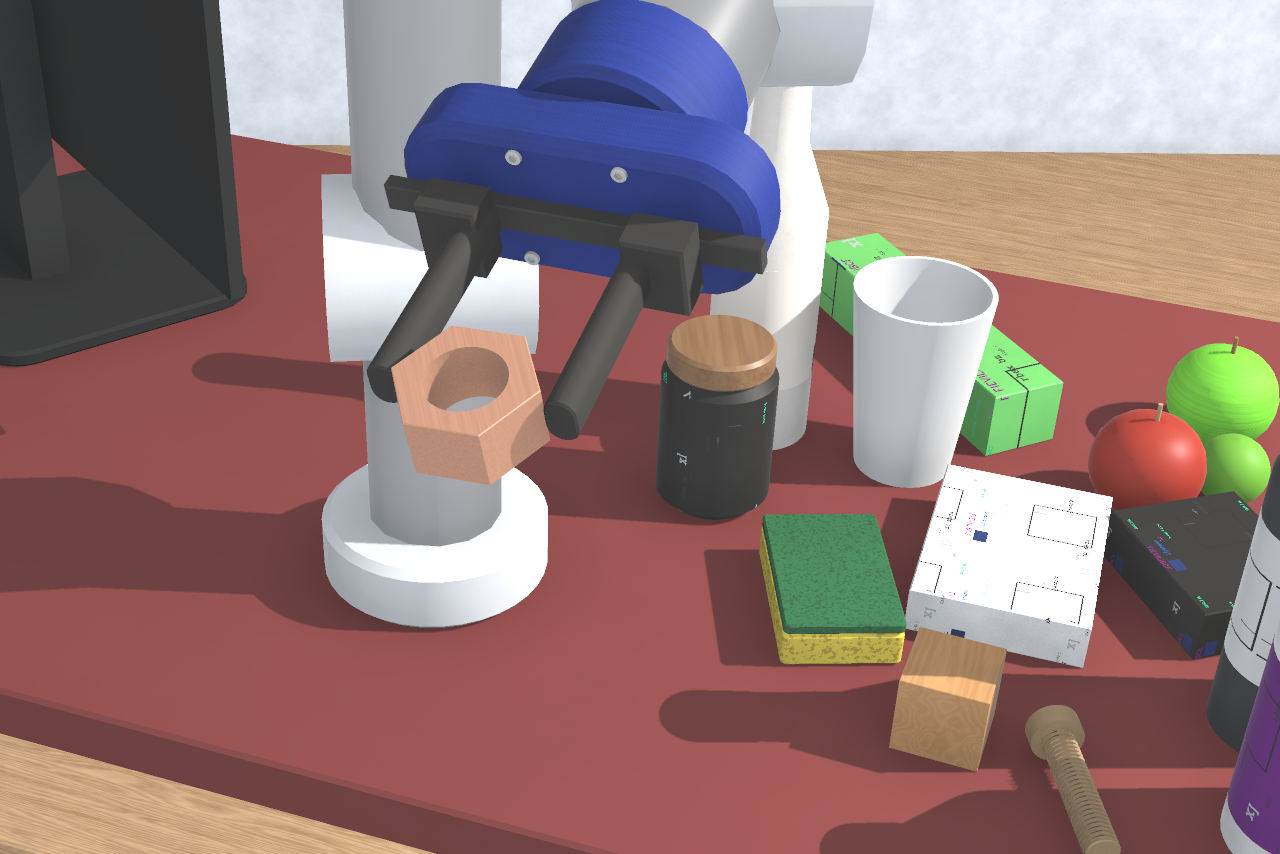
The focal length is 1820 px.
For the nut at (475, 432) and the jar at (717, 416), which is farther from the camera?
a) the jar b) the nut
a
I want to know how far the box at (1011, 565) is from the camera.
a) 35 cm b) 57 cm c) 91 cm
c
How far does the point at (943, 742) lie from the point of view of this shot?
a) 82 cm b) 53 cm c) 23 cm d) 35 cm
a
